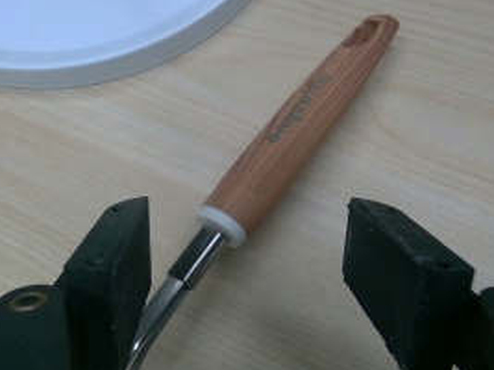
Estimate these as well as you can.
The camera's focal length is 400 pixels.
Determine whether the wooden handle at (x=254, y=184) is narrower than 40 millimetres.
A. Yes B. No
A.

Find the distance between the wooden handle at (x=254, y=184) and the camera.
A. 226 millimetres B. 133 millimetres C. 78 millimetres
B.

